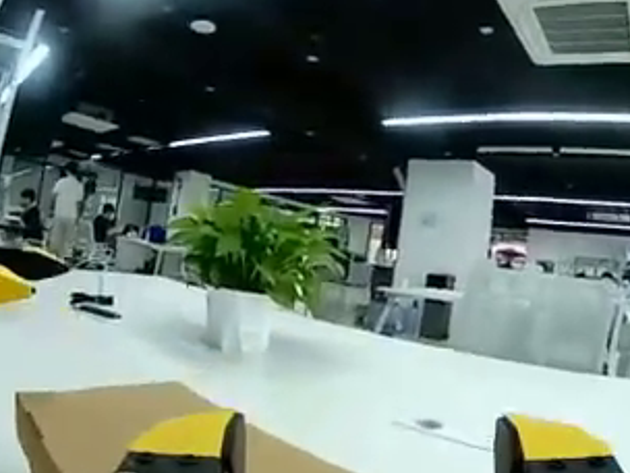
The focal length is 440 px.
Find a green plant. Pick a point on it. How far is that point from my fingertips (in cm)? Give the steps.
Where the fingertips would meet: at (394, 402), depth ≈ 12.8 cm
Green plant: at (249, 245), depth ≈ 80.9 cm
Ahead = object depth − fingertip depth = 80.9 − 12.8 = 68.1 cm
Right of the fingertips ≈ -21.6 cm
Down from the fingertips ≈ -1.5 cm
Distance = √(ahead² + right² + down²) = √(68.1² + (-21.6)² + (-1.5)²) = 71.5 cm
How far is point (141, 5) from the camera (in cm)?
272.3
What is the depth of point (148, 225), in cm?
526.1
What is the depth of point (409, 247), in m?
5.35
